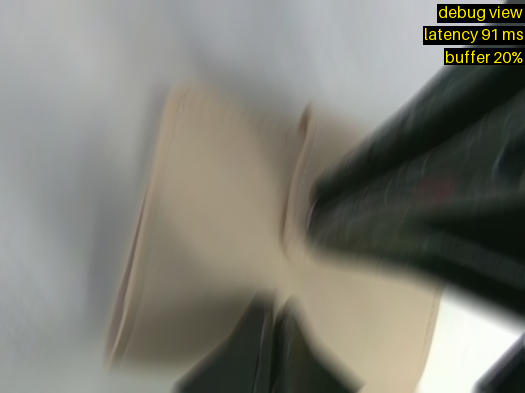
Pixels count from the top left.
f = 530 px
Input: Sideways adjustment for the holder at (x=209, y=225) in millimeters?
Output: 17 millimeters to the left
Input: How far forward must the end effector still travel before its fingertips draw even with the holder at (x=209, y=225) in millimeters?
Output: 15 millimeters
